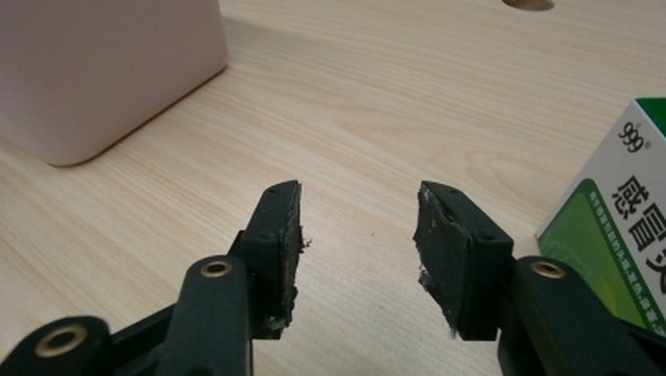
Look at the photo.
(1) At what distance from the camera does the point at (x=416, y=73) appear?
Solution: ~27.0 cm
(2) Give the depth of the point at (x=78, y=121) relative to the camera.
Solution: ~19.0 cm
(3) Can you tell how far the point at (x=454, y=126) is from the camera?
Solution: ~22.6 cm
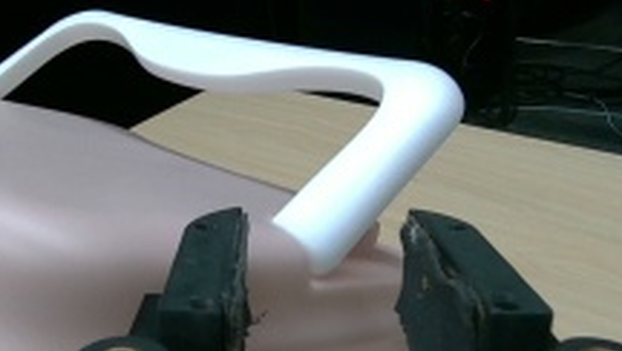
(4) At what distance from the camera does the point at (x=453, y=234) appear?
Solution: ~9.6 cm
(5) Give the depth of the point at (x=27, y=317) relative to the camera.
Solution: ~9.2 cm
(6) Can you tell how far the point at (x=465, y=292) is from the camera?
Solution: ~8.0 cm
